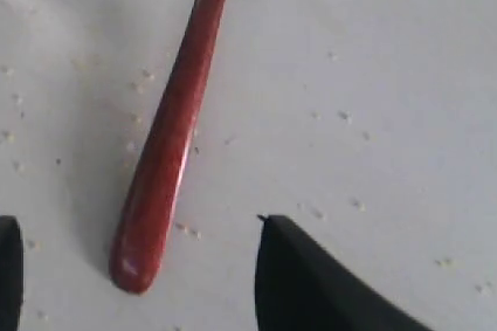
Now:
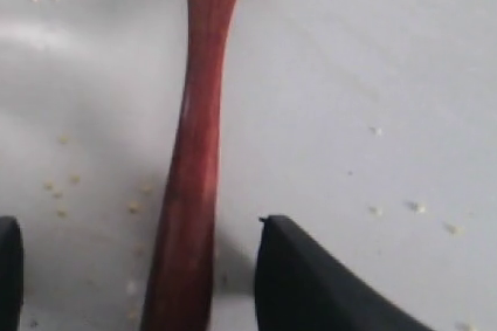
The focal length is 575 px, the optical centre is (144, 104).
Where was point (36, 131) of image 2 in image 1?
[72, 19]
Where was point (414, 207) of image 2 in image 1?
[344, 117]
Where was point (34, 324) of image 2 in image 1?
[58, 161]
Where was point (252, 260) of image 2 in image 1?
[219, 138]
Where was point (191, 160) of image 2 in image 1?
[188, 61]
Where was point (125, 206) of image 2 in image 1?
[134, 88]
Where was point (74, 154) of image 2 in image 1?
[99, 43]
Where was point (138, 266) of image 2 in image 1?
[137, 131]
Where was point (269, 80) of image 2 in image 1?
[261, 5]
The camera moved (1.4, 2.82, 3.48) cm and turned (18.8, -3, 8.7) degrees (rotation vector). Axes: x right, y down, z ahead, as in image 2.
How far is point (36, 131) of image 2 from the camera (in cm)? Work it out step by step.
In image 1: (72, 19)
Lens distortion: small
Without the rotation = (72, 19) rotated by (-18.8, 3, -8.7) degrees = (104, 218)
Shift in y = 218 - 131 = 87 px
Pixels from centre = 218 - 104 = 114 px
Depth = (focal length · move down - pixels from centre · move ahead) / shift = (575 · 2.82 - 114 · 3.48) / 87 = (1621.5 - 396.72) / 87 = 1224.78 / 87 = 14.1 cm
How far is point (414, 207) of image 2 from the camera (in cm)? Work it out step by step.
In image 1: (344, 117)
Lens distortion: small
Without the rotation = (344, 117) rotated by (-18.8, 3, -8.7) degrees = (405, 279)
Shift in y = 279 - 207 = 72 px
Pixels from centre = 279 - 104 = 175 px
Depth = (focal length · move down - pixels from centre · move ahead) / shift = (575 · 2.82 - 175 · 3.48) / 72 = (1621.5 - 609) / 72 = 1012.5 / 72 = 14.1 cm
